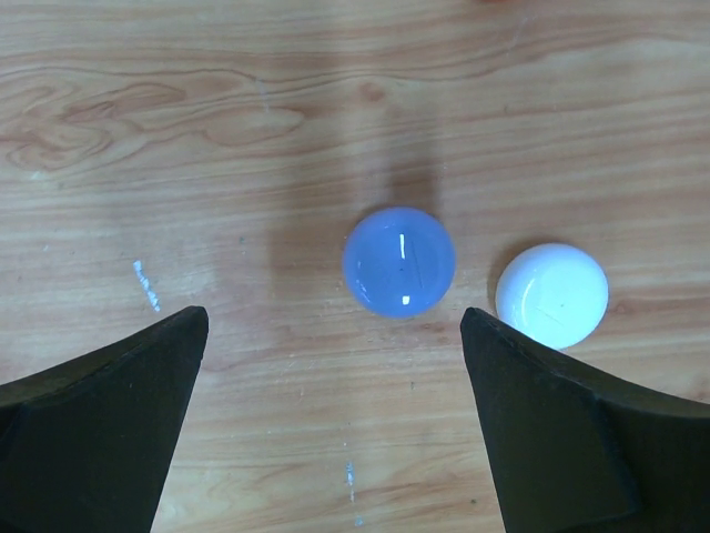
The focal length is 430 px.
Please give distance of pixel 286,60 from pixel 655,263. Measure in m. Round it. 0.20
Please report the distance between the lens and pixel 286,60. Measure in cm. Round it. 18
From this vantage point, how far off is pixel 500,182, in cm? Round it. 20
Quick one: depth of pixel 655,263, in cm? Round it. 21
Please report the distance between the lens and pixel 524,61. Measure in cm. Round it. 18
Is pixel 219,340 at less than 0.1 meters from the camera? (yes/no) No
